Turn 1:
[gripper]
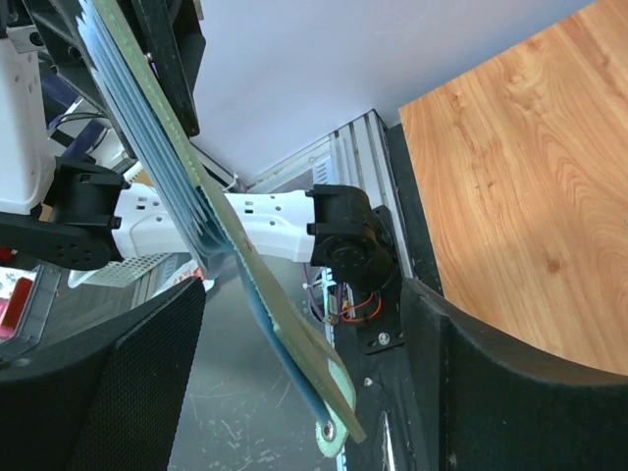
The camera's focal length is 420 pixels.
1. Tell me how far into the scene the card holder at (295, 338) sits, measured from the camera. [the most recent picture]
110 mm
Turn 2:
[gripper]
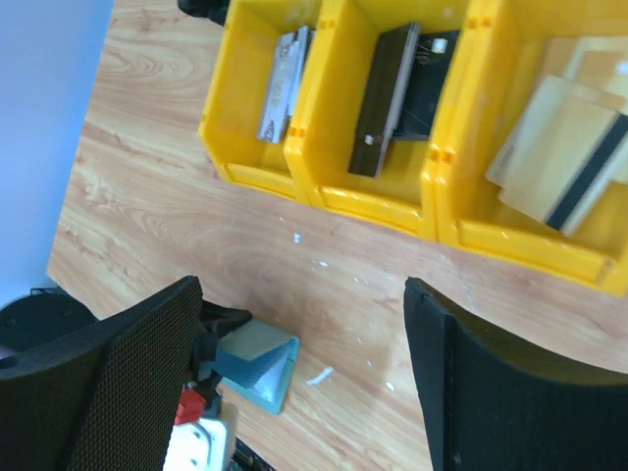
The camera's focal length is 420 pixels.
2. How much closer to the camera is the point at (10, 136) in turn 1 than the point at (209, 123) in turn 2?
101 mm
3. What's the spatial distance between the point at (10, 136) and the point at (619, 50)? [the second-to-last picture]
627 mm
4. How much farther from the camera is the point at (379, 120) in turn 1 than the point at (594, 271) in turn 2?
451 mm
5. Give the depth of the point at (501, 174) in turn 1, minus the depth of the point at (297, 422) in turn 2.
96 mm
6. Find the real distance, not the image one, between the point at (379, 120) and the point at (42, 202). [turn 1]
508 mm
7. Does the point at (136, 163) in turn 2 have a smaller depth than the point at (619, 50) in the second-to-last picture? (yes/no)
no
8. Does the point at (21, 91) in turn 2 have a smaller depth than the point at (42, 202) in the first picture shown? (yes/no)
no
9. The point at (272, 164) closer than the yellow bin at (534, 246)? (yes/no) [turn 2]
no
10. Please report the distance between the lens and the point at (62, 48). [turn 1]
171 mm
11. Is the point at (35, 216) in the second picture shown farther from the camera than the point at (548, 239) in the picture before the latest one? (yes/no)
yes
